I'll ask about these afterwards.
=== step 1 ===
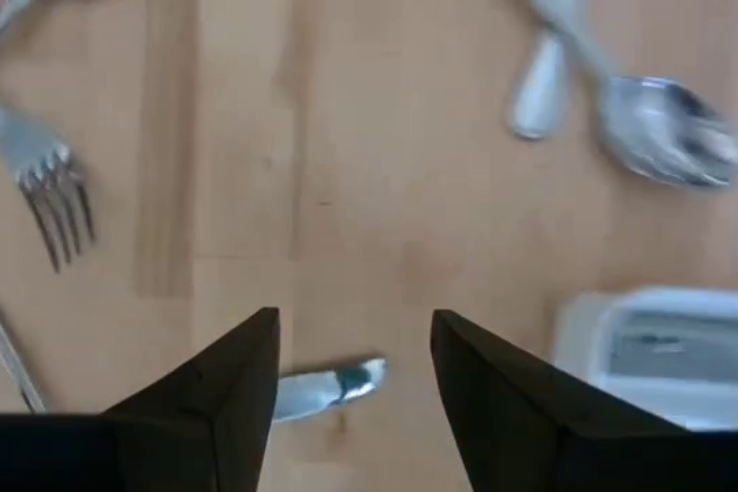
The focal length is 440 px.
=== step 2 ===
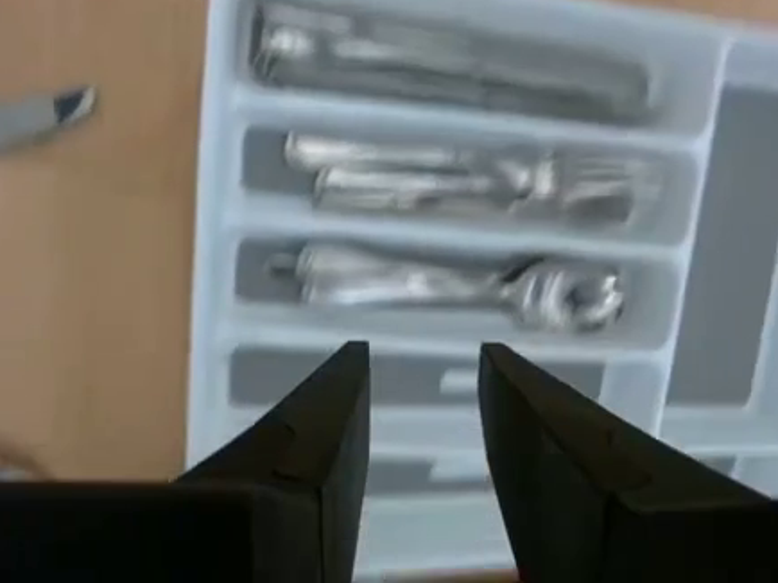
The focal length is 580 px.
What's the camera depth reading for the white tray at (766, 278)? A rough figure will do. about 386 mm
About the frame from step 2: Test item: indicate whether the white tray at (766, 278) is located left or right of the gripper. right
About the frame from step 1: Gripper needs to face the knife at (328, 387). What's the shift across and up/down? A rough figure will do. 5 mm to the left; 75 mm down
